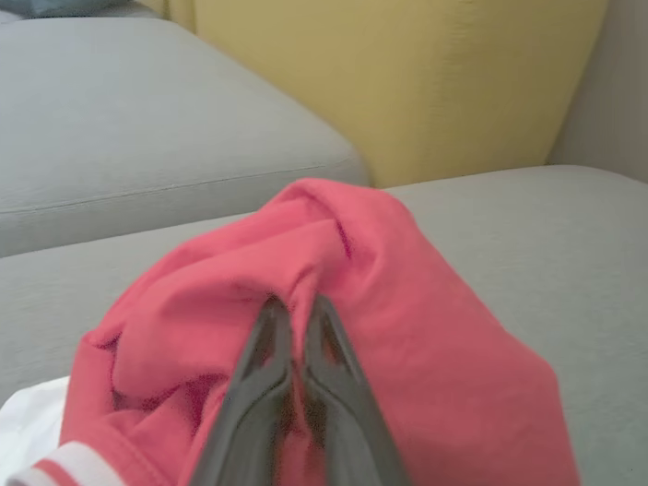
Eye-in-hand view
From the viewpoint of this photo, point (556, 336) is 31.6 cm away.
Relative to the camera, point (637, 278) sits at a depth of 39.4 cm.
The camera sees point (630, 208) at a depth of 52.6 cm.
